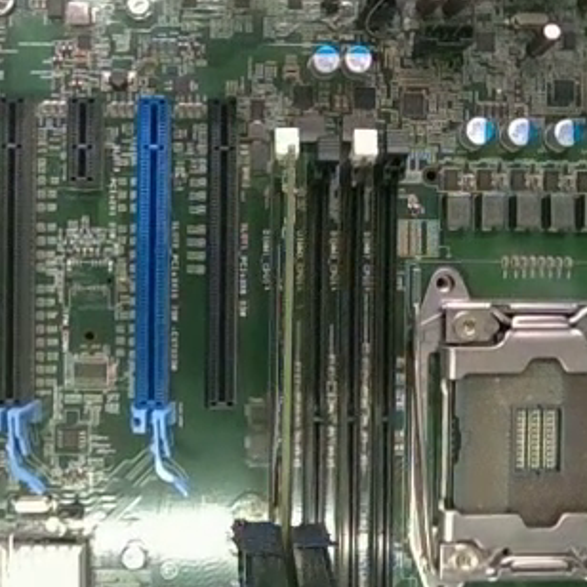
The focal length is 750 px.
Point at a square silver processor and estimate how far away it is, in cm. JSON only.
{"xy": [542, 479], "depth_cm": 22.5}
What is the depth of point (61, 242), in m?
0.226
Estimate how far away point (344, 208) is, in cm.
22.5
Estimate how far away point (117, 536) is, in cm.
22.6
